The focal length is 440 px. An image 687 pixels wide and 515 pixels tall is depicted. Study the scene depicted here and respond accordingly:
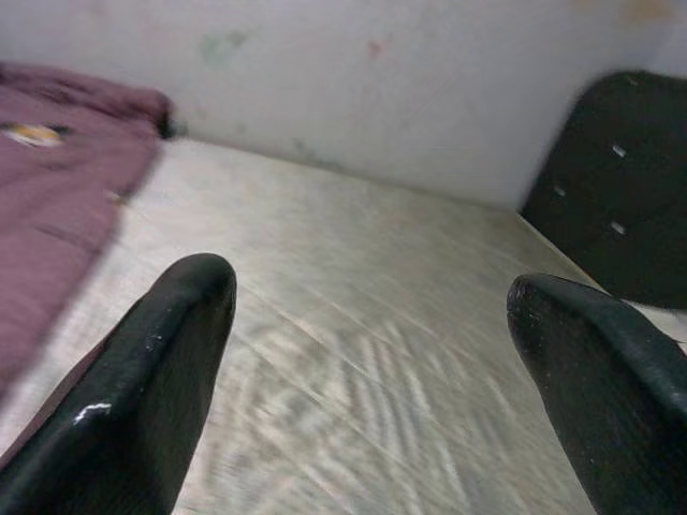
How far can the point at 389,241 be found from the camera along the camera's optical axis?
1063 millimetres

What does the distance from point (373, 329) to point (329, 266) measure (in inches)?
7.45

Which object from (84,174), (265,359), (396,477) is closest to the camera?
(396,477)

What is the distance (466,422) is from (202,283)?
2.022ft

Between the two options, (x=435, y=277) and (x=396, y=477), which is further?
(x=435, y=277)

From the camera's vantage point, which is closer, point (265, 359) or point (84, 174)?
point (265, 359)

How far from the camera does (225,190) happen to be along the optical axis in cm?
104.2

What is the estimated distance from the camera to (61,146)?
915mm

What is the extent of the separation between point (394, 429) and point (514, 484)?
0.164 m

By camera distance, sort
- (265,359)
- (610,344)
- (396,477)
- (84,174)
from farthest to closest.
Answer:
1. (84,174)
2. (265,359)
3. (396,477)
4. (610,344)

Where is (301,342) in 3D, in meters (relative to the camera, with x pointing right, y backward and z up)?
(-0.070, -0.665, -0.132)

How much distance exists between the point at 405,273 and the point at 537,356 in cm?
86.4

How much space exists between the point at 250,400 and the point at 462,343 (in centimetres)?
40.9

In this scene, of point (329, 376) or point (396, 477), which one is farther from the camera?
point (329, 376)

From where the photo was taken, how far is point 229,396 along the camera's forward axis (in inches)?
21.29

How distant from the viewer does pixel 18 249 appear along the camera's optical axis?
2.020 feet

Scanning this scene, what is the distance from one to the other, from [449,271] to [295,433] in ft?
2.003

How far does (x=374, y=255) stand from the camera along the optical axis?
977 mm

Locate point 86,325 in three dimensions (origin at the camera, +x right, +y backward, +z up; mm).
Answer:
(-343, -569, -91)

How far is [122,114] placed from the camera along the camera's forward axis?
3.661 ft

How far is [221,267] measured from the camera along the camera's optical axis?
0.311 feet

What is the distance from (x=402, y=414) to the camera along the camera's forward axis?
59.6 centimetres

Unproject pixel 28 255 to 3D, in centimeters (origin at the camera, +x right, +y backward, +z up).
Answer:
(-45.1, -61.2, 0.1)
